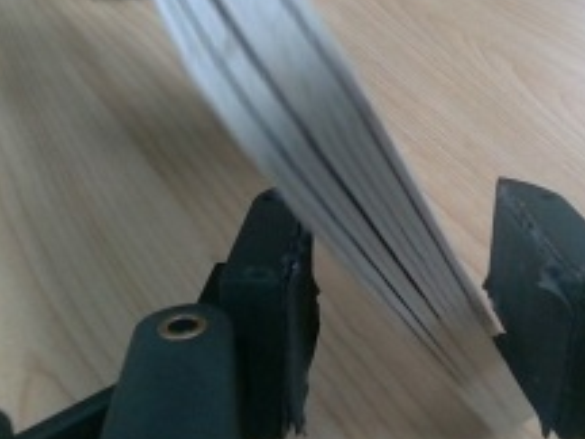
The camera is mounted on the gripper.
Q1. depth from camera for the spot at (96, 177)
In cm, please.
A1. From the lens, the spot at (96, 177) is about 21.2 centimeters away.

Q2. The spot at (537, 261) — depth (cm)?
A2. The spot at (537, 261) is at a depth of 8.2 centimeters.

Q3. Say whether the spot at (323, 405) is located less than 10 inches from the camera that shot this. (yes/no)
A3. Yes

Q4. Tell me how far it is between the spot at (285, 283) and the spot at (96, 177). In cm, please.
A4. The spot at (285, 283) and the spot at (96, 177) sit about 15.3 centimeters from each other.

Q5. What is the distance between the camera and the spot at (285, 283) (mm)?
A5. The spot at (285, 283) lies at roughly 76 millimeters from the camera.

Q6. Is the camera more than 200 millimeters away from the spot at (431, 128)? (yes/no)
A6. Yes

